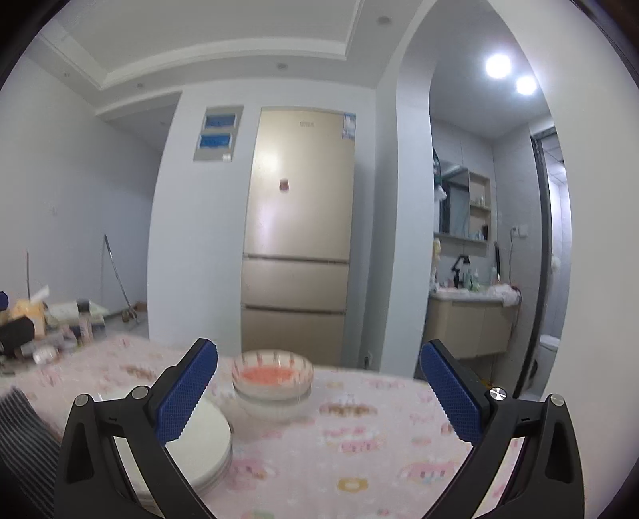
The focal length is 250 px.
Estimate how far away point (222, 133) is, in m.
1.54
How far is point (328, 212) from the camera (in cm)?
114.2
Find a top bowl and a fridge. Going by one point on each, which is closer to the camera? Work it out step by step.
Top bowl: pixel (264, 373), depth ≈ 37.3 cm
Fridge: pixel (296, 258), depth ≈ 114.3 cm
Depths: 37.3 < 114.3
Answer: top bowl
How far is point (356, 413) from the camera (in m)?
0.35
